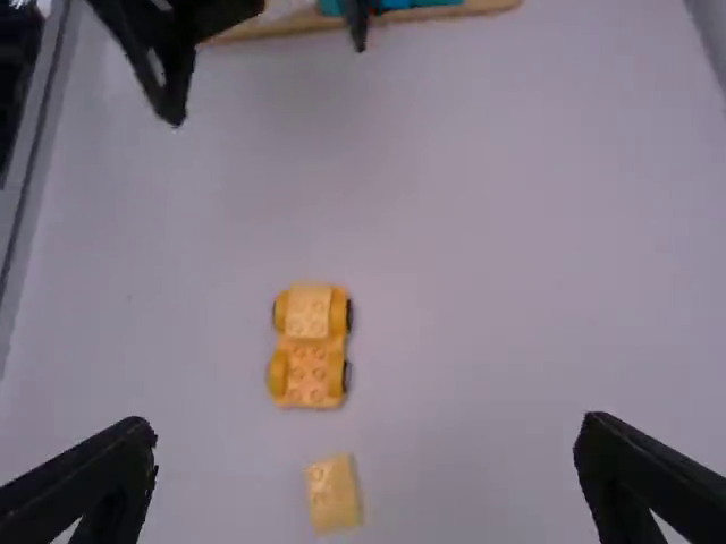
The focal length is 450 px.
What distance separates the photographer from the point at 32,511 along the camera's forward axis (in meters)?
0.06

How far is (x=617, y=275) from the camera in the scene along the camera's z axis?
1.234 feet

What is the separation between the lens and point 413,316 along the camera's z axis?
0.37 metres

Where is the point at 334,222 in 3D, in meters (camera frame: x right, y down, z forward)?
(-0.027, -0.049, 0.402)

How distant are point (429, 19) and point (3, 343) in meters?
0.51

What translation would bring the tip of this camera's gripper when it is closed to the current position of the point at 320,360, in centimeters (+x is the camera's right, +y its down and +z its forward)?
(-3.4, 2.9, 24.6)

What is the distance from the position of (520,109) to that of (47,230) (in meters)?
0.47

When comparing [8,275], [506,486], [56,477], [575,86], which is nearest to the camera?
[56,477]

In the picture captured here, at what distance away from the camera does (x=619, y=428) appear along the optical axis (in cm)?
8.1

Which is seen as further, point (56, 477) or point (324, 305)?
point (324, 305)

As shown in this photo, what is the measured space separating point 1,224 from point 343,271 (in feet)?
1.02

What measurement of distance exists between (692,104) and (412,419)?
40.7 cm

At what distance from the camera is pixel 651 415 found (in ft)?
1.11

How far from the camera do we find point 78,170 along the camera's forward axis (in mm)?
430

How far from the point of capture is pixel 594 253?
383 mm

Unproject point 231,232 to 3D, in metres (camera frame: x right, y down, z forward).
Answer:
(-0.120, -0.040, 0.402)

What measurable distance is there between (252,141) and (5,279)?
25.4cm

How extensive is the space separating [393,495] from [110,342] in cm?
26.3

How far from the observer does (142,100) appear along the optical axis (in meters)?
0.46

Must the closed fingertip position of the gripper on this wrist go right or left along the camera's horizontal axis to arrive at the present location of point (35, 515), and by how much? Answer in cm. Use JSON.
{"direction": "left", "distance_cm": 4.7}

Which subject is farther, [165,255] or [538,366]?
[165,255]

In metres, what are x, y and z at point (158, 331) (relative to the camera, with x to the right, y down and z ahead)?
(-0.175, 0.046, 0.376)

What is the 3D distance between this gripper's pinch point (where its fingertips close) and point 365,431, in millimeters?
262

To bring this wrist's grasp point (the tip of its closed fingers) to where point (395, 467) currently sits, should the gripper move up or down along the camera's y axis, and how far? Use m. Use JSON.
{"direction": "down", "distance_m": 0.108}

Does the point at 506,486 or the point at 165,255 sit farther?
the point at 165,255

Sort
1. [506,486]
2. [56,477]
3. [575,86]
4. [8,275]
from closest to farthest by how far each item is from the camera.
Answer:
[56,477]
[506,486]
[8,275]
[575,86]

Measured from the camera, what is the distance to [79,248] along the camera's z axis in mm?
403
